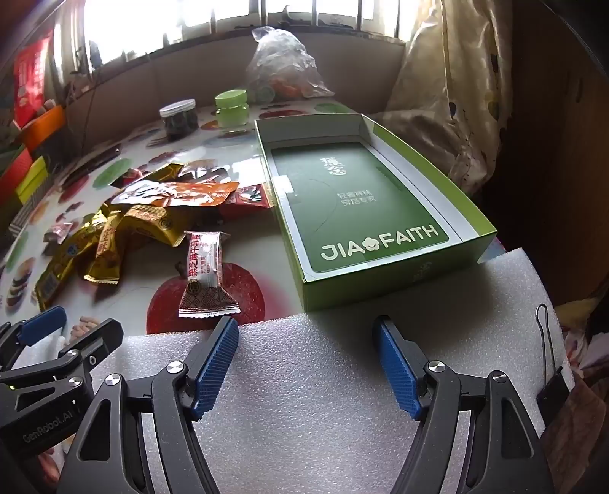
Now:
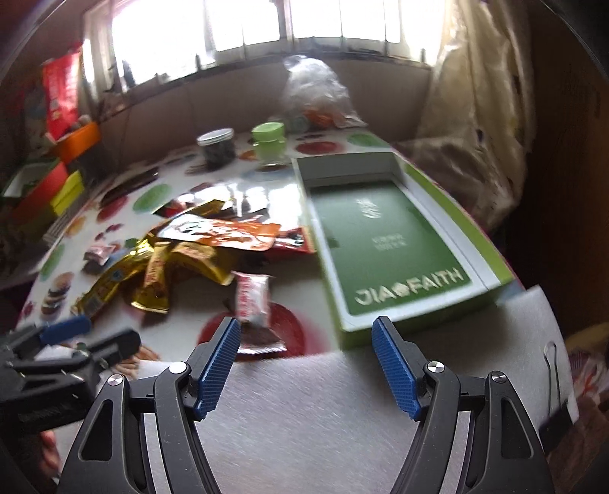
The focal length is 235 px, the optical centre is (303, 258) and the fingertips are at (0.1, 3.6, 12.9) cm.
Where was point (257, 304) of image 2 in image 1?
[208, 261]
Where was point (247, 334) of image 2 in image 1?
[196, 295]
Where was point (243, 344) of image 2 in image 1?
[192, 309]
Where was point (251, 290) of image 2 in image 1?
[201, 247]
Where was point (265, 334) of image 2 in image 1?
[216, 294]
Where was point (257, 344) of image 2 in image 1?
[208, 306]
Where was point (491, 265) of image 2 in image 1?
[471, 221]
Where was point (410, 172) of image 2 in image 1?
[379, 133]
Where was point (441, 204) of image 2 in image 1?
[413, 160]
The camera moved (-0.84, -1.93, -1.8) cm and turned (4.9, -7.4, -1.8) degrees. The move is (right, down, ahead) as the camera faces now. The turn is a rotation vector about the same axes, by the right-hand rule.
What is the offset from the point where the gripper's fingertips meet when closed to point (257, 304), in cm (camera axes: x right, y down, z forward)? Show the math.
In image 1: (208, 261)
Lens distortion: small
Without the rotation = (208, 261) rotated by (-4.9, 7.4, 1.8) degrees = (241, 278)
Parallax in y = 278 - 304 = -26 px
Pixels from centre = 278 - 258 = 20 px
Depth = (focal length * move down - pixels from centre * move ahead) / parallax = (235 * (-1.93) - 20 * (-1.8)) / (-26) = (-453.55 - (-36)) / (-26) = -417.55 / (-26) = 16.1 cm
Right of the camera = (x - centre x) * depth / focal length = (257 - 303) * 16.1 / 235 = -3.2 cm
Down from the camera = (y - centre y) * depth / focal length = (304 - 258) * 16.1 / 235 = 3.2 cm
From the fingertips = (right, down, depth) - fingertips = (-3.2, 3.2, 16.1) - (0.1, 3.6, 12.9) = (-3.3, -0.4, 3.2) cm
If I closed now, would that point be between the fingertips? no
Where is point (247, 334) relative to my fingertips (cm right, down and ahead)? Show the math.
In image 1: (196, 295)
Lens distortion: too large to triangulate
Depth by eye ~ 14.4 cm
Right of the camera ~ -3.6 cm
Down from the camera ~ 4.9 cm
From the fingertips = (right, down, depth) - fingertips = (-3.6, 4.9, 14.4) - (0.1, 3.6, 12.9) = (-3.7, 1.3, 1.5) cm
If I closed now, would that point be between the fingertips? maybe
